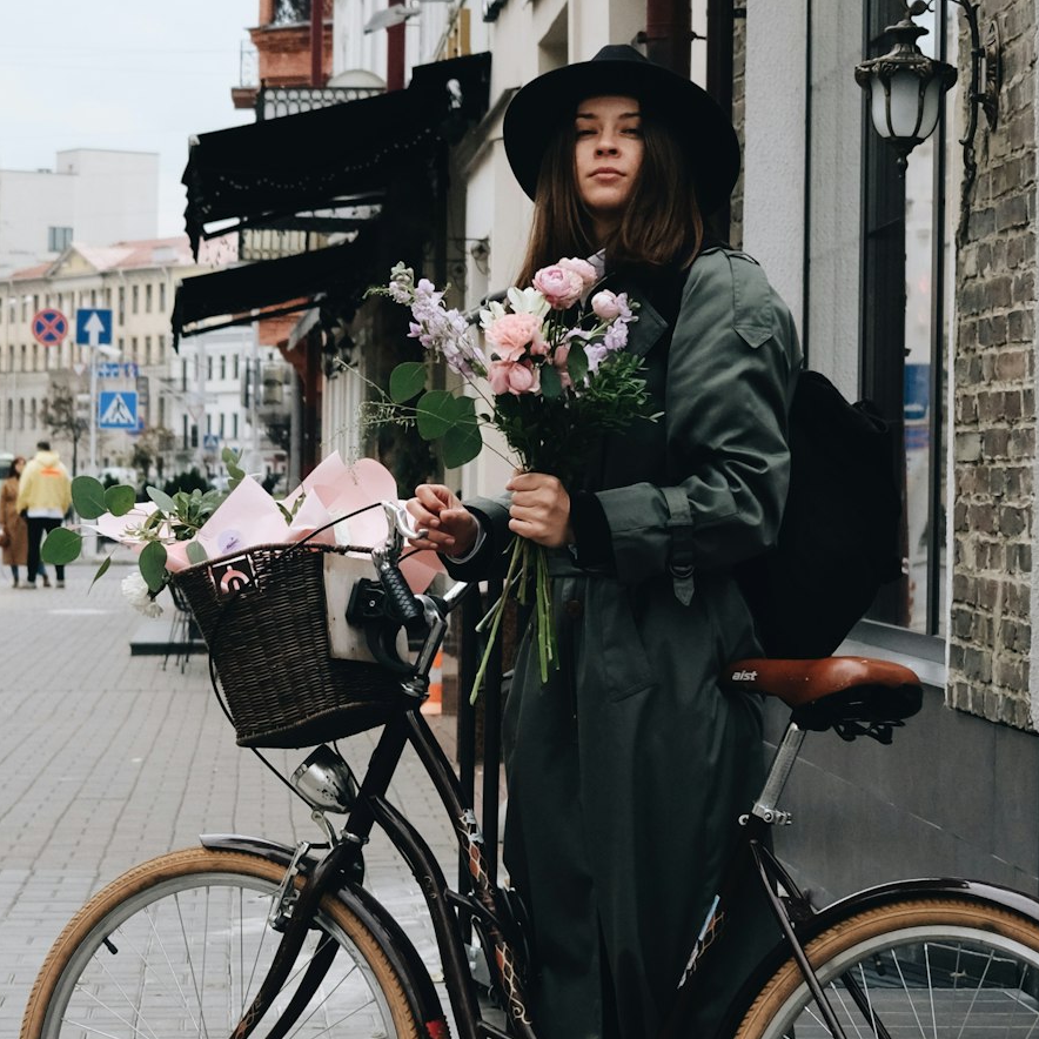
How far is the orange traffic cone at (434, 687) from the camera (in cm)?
1374.6
